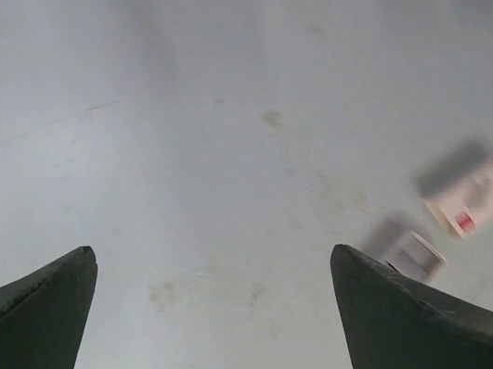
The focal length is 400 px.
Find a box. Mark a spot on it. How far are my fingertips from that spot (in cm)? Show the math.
Where the fingertips would meet: pixel (212, 255), depth ≈ 14.9 cm
Box: pixel (486, 193), depth ≈ 25.8 cm
Forward = object depth - fingertip depth = 25.8 - 14.9 = 10.9 cm
Right of the fingertips ≈ 17.6 cm
Down from the fingertips ≈ -2.7 cm
Straight-line distance = sqrt(forward^2 + right^2 + down^2) = sqrt(10.9^2 + 17.6^2 + (-2.7)^2) = 20.9 cm
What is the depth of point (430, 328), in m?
0.080
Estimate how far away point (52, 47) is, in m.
0.300
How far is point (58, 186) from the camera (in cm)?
29.5
